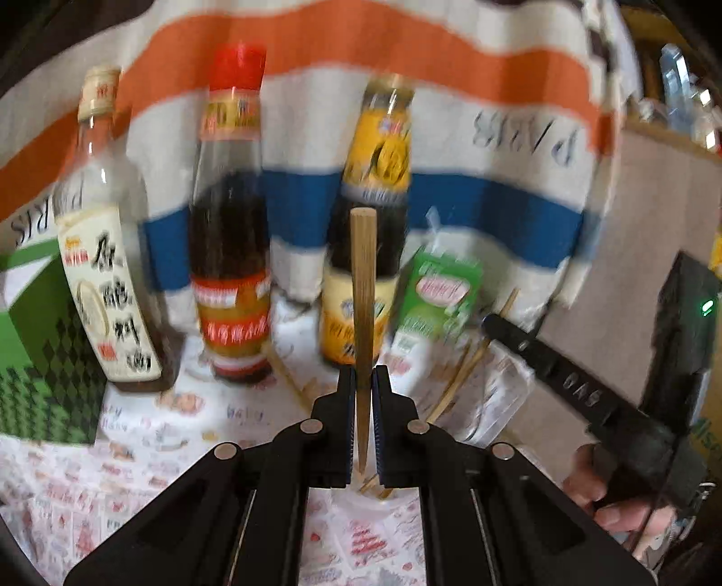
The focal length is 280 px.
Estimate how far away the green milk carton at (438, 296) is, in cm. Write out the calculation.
Physical size ≈ 6.8 cm
Endpoints: (405, 289), (474, 305)
Size in the image = √((474 - 405)² + (305 - 289)²) = 71 px
Distance from the camera = focal length · physical size / size in the image = 280 · 6.8 / 71 = 26.8 cm
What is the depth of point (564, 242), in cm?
19.9
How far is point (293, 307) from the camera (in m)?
0.30
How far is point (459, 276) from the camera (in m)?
0.24
